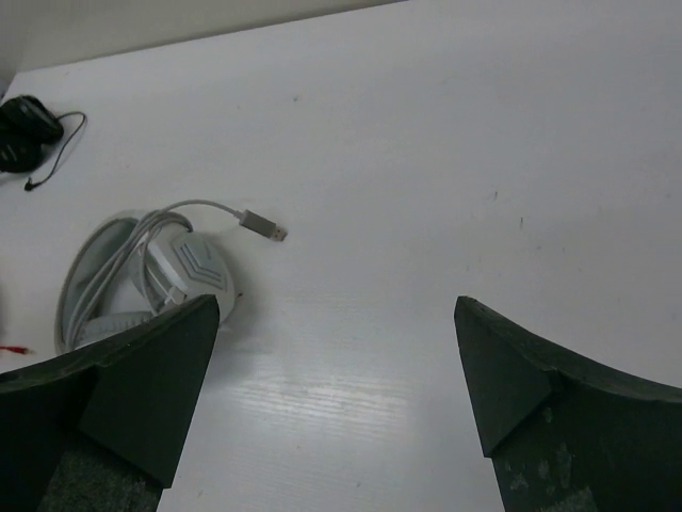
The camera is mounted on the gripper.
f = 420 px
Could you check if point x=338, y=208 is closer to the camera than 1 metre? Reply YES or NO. YES
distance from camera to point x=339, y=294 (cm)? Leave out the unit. 40.3
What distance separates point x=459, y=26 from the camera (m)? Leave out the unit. 0.494
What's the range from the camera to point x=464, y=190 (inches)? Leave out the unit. 16.1
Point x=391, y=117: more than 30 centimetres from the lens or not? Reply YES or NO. YES
